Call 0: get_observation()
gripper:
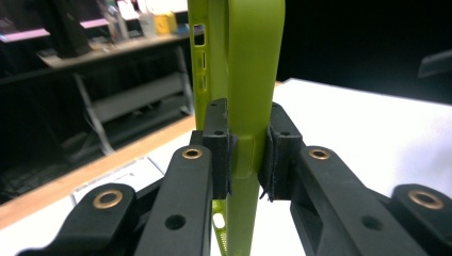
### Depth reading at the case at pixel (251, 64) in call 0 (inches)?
2.8 inches.

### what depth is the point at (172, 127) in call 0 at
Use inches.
22.8 inches.

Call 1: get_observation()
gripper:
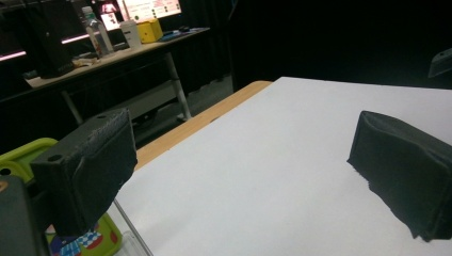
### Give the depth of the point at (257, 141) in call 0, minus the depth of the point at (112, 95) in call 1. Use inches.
-68.1 inches.

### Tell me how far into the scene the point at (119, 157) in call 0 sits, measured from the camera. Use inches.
19.2 inches.

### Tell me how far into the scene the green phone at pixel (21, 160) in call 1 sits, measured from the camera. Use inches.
8.2 inches.

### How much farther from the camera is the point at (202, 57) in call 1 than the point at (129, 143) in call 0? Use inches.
28.3 inches.

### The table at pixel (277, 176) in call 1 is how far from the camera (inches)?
13.1 inches.

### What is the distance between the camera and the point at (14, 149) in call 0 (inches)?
58.2 inches.

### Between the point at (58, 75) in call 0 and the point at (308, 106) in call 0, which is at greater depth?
The point at (58, 75) in call 0.

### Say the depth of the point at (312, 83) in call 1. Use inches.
22.9 inches.

